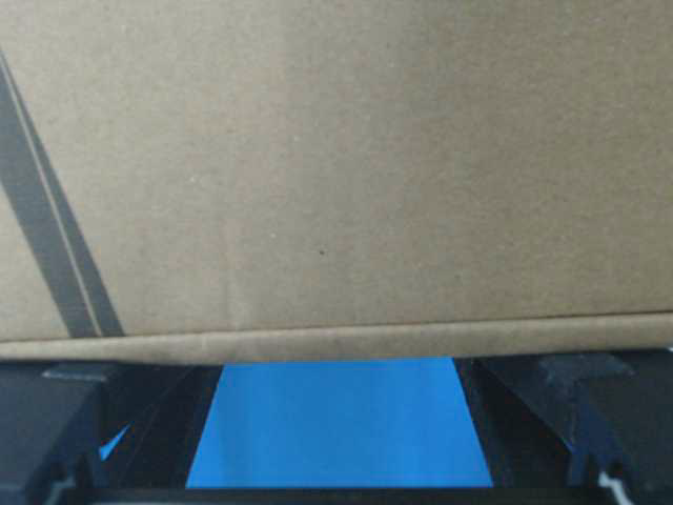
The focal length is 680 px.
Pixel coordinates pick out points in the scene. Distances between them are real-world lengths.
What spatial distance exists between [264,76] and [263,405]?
0.945 ft

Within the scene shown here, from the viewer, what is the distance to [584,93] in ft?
0.278

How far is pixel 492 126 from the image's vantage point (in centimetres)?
8.7

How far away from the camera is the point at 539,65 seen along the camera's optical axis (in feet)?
0.274

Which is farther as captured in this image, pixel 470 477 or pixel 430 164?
pixel 470 477

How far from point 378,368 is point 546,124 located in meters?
0.276

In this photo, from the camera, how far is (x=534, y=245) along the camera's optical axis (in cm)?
9.3

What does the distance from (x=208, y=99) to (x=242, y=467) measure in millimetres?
302

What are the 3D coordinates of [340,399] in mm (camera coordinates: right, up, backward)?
(4, -71, -355)

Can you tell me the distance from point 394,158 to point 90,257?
4.4 cm

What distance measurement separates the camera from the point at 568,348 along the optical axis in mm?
96

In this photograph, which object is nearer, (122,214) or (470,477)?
(122,214)

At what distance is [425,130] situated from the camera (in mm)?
87

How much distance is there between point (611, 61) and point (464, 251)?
0.030m

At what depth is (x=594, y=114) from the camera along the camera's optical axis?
8.6 cm

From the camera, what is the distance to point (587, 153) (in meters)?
0.088

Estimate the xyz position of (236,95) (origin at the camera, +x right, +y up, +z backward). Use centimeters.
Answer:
(-1.2, 2.1, -8.6)

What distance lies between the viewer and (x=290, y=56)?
3.30 inches

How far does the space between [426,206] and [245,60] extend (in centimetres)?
3.0

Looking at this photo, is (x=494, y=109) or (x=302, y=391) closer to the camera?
(x=494, y=109)

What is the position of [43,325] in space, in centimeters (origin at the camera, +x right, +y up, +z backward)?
(-4.2, -0.9, -10.0)
